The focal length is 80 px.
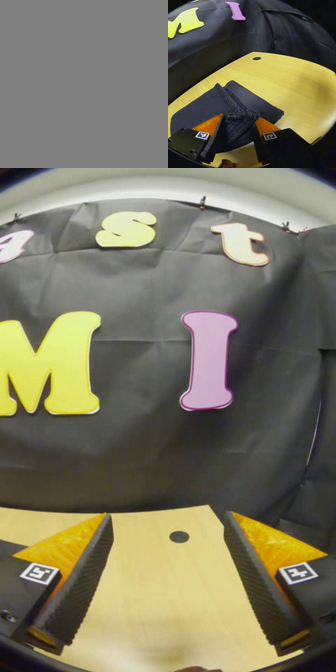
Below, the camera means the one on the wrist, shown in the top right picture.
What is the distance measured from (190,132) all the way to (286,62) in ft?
1.57

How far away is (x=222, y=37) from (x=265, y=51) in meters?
0.54

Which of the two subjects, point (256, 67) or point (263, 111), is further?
point (256, 67)

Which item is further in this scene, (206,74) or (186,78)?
(206,74)

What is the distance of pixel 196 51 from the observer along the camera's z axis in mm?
291

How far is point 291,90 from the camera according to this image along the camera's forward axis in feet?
0.76

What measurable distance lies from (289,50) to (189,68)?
0.99 metres

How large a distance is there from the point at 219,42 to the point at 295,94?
20.15 inches

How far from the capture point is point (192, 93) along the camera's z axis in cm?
30.0

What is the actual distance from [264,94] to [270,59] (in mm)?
307

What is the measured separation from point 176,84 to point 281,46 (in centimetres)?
108.6

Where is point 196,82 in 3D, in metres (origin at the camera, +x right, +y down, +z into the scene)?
(-0.343, -0.016, 0.374)

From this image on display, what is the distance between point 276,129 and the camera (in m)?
0.08

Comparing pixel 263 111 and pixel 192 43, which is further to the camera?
pixel 192 43

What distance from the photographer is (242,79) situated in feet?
1.05

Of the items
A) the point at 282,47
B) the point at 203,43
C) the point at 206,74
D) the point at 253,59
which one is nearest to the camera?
the point at 203,43

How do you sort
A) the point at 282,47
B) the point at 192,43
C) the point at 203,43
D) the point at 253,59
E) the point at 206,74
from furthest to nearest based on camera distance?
the point at 282,47 > the point at 253,59 > the point at 206,74 > the point at 203,43 > the point at 192,43

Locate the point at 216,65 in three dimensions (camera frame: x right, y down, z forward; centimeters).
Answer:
(-23.2, -14.4, 44.4)

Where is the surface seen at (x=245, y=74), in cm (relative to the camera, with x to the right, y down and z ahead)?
(-3.0, -5.2, 35.0)

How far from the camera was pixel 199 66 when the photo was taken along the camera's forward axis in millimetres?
353

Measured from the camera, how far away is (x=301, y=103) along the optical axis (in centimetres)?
18.6

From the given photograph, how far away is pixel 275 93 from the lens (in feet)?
0.77

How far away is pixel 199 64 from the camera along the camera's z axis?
1.126 ft
